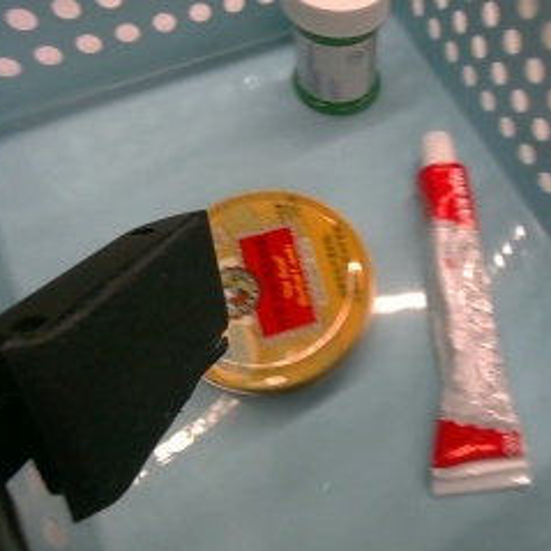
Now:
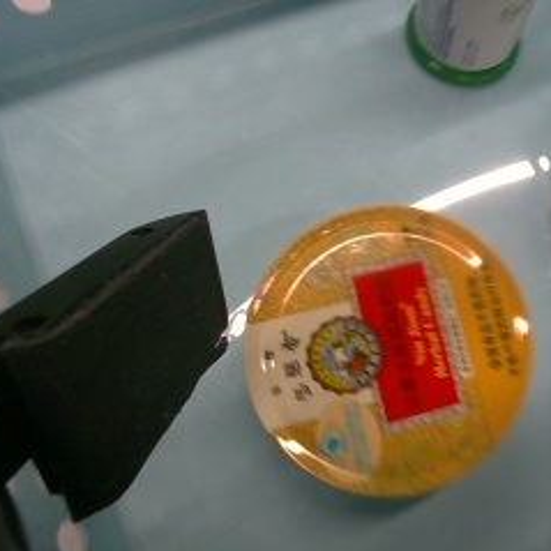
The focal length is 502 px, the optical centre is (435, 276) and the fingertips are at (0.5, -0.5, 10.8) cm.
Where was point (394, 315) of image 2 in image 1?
[269, 264]
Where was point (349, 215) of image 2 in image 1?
[236, 198]
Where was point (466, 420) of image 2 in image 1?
[321, 334]
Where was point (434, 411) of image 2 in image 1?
[297, 328]
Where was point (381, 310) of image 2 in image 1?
[259, 261]
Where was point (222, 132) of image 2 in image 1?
[151, 155]
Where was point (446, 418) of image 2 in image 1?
[306, 333]
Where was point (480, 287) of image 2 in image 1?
[333, 242]
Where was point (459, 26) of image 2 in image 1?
[321, 70]
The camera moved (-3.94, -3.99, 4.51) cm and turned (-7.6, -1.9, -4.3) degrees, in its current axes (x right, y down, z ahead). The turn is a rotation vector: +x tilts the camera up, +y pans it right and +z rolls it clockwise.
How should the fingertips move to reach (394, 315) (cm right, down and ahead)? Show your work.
Match in image 1: (269, 264)
Lens distortion: small
Corrected for the turn = (269, 264) rotated by (7.6, 1.9, 4.3) degrees = (289, 185)
Shift in y = 185 − 315 = -130 px
Pixels from centre = 185 − 276 = -91 px
Depth = (focal length × move down − pixels from centre × move ahead) ÷ shift = (502 × (-3.99) − (-91) × 4.51) ÷ (-130) = (-2002.98 − (-410.41)) ÷ (-130) = -1592.57 ÷ (-130) = 12.3 cm
Right of the camera = (x − centre x) × depth ÷ focal length = (394 − 435) × 12.3 ÷ 502 = -1.0 cm
Down from the camera = (y − centre y) × depth ÷ focal length = (315 − 276) × 12.3 ÷ 502 = 1.0 cm
Offset = (right, down, depth) − fingertips = (-1.0, 1.0, 12.3) − (0.5, -0.5, 10.8) = (-1.5, 1.5, 1.5) cm
Between the fingers? maybe
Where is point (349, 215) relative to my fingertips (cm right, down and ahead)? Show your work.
Match in image 1: (236, 198)
Lens distortion: small
Corrected for the turn = (236, 198) rotated by (7.6, 1.9, 4.3) degrees = (258, 115)
Shift in y = 115 − 215 = -100 px
Pixels from centre = 115 − 276 = -161 px
Depth = (focal length × move down − pixels from centre × move ahead) ÷ shift = (502 × (-3.99) − (-161) × 4.51) ÷ (-100) = (-2002.98 − (-726.11)) ÷ (-100) = -1276.87 ÷ (-100) = 12.8 cm
Right of the camera = (x − centre x) × depth ÷ focal length = (349 − 435) × 12.8 ÷ 502 = -2.2 cm
Down from the camera = (y − centre y) × depth ÷ focal length = (215 − 276) × 12.8 ÷ 502 = -1.6 cm
Offset = (right, down, depth) − fingertips = (-2.2, -1.6, 12.8) − (0.5, -0.5, 10.8) = (-2.7, -1.1, 2.0) cm
Between the fingers? no
